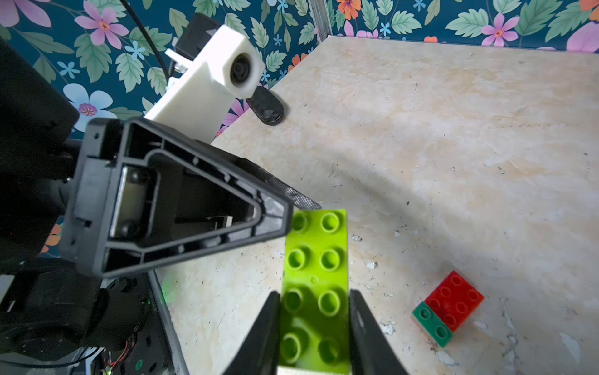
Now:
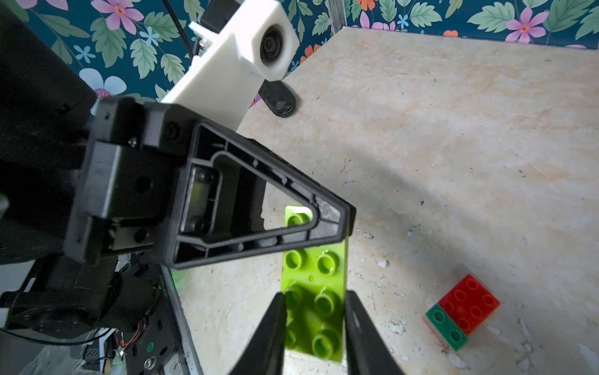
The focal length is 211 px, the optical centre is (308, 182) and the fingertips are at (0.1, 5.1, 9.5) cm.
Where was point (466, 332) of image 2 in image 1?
[452, 327]
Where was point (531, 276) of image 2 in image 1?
[512, 269]
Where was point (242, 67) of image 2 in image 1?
[215, 88]
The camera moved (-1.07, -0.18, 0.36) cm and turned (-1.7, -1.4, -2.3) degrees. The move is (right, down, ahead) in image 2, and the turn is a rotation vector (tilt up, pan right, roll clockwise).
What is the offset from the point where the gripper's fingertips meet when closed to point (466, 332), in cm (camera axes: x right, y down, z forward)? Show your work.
In image 1: (452, 327)
Lens distortion: small
With the camera's turn undone = (452, 327) rotated by (1.7, 1.4, 2.3) degrees = (451, 326)
Shift in x = 451 - 466 = -15 px
Pixels from centre = 451 - 308 = 143 px
Depth = (focal length × move right - pixels from centre × move ahead) / shift = (211 × (-1.07) - 143 × 0.36) / (-15) = (-225.77 - 51.48) / (-15) = -277.25 / (-15) = 18.5 cm
Right of the camera ≈ 13.9 cm
Down from the camera ≈ 12.3 cm
Offset = (right, down, depth) - fingertips = (13.9, 12.3, 18.5) - (0.1, 5.1, 9.5) = (13.8, 7.2, 9.0) cm
Between the fingers? no
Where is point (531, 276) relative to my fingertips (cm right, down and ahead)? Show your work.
In image 1: (512, 269)
Lens distortion: small
With the camera's turn undone = (512, 269) rotated by (1.7, 1.4, 2.3) degrees = (516, 272)
Shift in x = 516 - 531 = -15 px
Pixels from centre = 516 - 308 = 208 px
Depth = (focal length × move right - pixels from centre × move ahead) / shift = (211 × (-1.07) - 208 × 0.36) / (-15) = (-225.77 - 74.88) / (-15) = -300.65 / (-15) = 20.0 cm
Right of the camera ≈ 21.2 cm
Down from the camera ≈ 8.4 cm
Offset = (right, down, depth) - fingertips = (21.2, 8.4, 20.0) - (0.1, 5.1, 9.5) = (21.1, 3.3, 10.5) cm
Between the fingers? no
